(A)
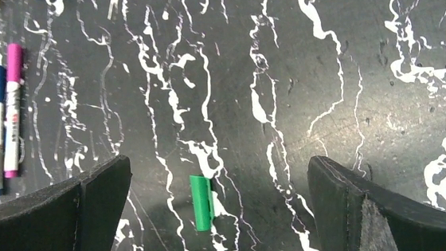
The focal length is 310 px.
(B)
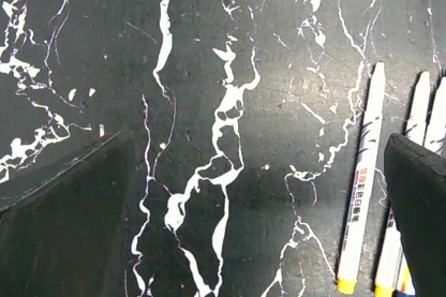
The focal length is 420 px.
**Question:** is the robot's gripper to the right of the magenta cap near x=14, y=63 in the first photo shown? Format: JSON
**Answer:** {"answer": true}

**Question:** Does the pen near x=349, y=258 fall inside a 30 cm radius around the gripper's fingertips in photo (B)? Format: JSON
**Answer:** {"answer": true}

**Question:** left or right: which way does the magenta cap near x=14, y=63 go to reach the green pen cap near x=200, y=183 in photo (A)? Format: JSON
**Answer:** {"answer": "right"}

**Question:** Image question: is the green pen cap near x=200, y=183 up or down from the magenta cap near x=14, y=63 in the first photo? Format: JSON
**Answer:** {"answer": "down"}

